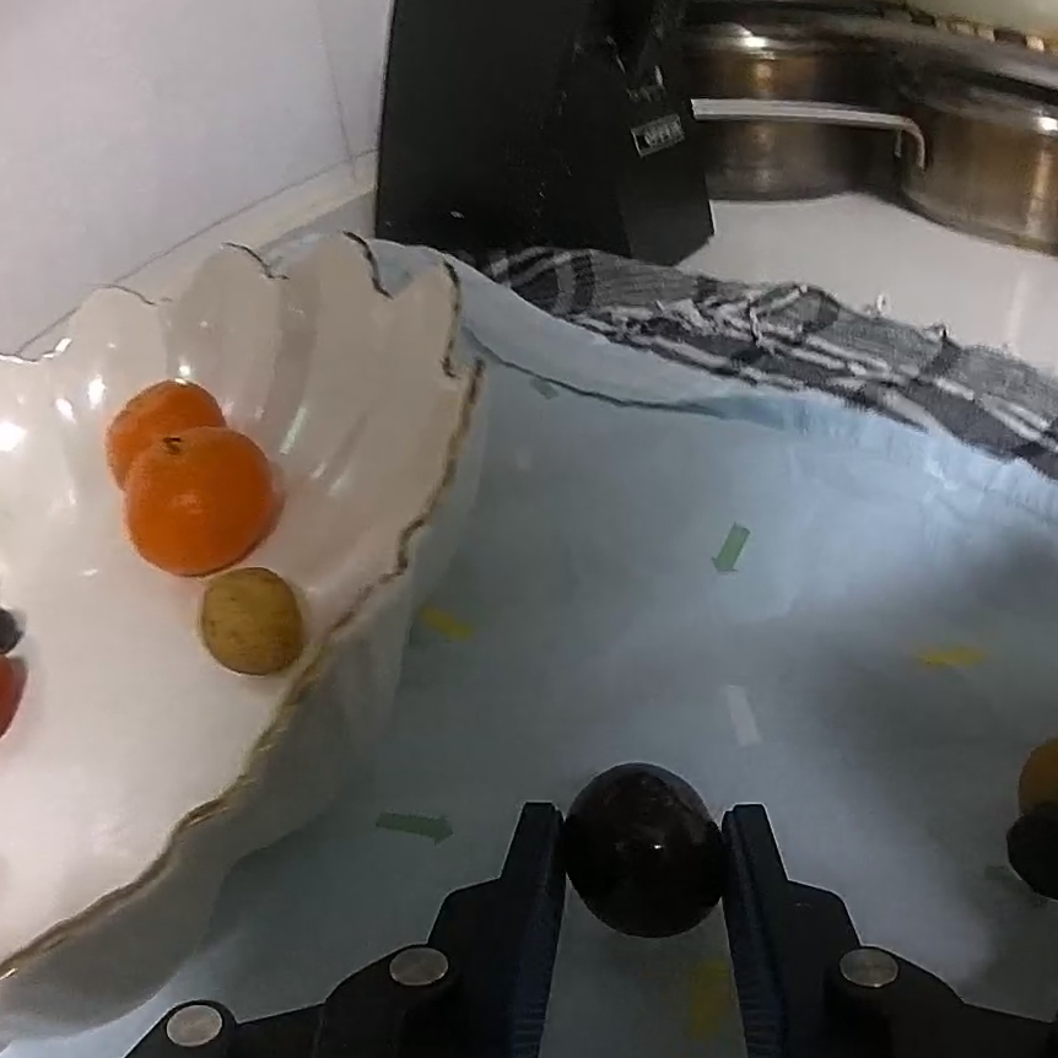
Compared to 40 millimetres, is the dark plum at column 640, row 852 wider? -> nope
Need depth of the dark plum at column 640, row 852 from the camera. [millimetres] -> 110 millimetres
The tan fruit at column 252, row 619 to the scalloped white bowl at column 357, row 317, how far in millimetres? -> 100 millimetres
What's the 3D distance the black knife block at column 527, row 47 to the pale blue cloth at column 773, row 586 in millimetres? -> 249 millimetres
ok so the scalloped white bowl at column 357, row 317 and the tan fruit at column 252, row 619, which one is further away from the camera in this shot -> the scalloped white bowl
